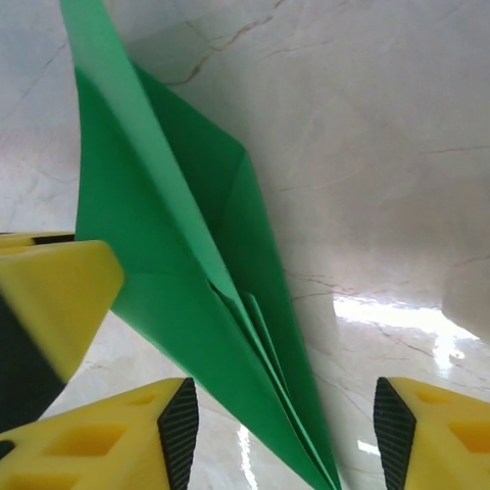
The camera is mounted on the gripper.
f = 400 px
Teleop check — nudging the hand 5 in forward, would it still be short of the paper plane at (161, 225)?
no
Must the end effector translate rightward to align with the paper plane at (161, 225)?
no
